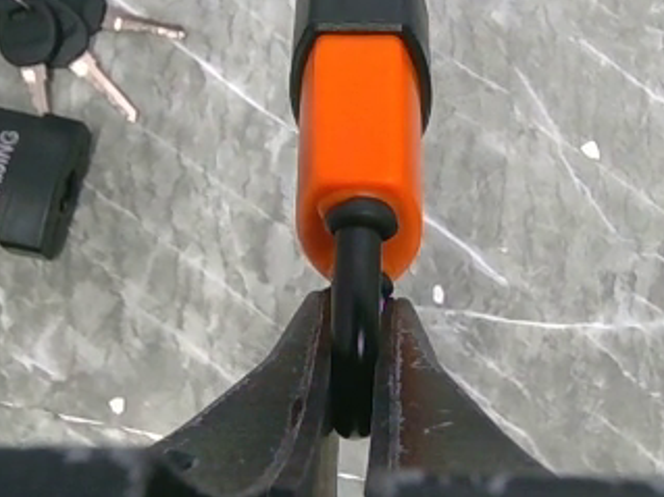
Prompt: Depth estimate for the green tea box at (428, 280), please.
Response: The camera can't see the green tea box from here.

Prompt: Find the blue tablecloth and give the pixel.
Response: This image doesn't seem to have a blue tablecloth in it.

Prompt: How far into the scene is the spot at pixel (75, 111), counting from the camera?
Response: 36.1 cm

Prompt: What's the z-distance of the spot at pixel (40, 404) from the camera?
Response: 33.5 cm

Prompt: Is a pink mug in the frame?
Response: no

